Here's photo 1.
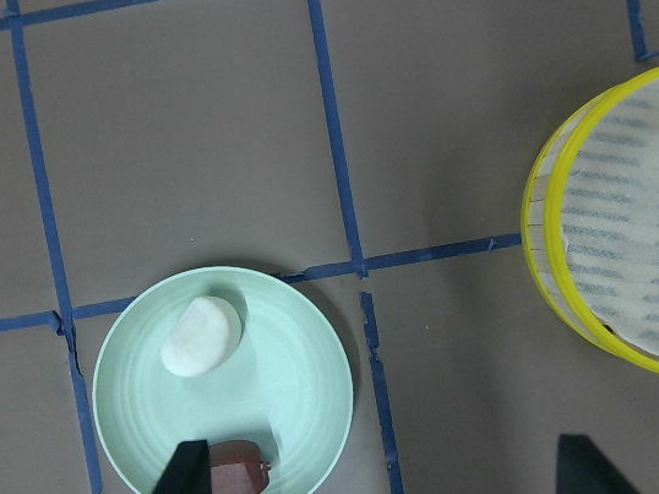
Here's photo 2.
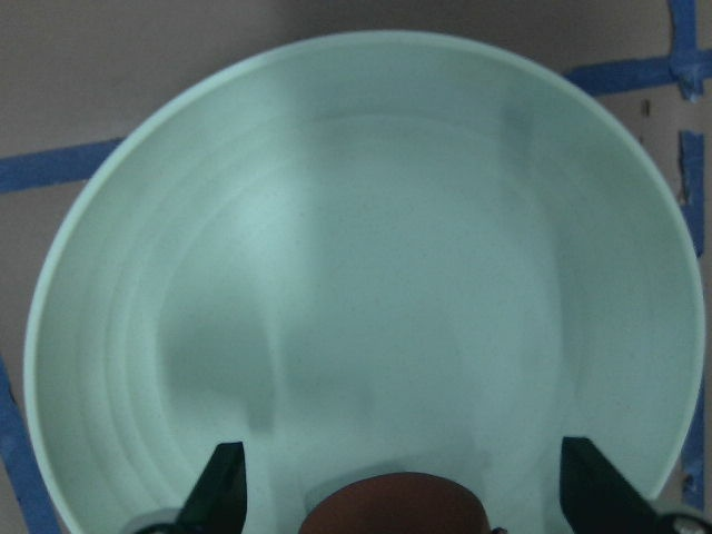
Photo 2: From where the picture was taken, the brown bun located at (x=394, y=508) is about 16.7 centimeters away.
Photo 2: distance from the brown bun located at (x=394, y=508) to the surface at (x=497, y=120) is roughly 12.6 centimeters
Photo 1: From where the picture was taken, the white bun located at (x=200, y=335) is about 41.8 centimeters away.
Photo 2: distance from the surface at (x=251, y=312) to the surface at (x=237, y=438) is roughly 4.4 centimeters
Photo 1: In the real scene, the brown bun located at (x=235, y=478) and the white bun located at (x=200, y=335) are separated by 10.9 centimeters, point to point.
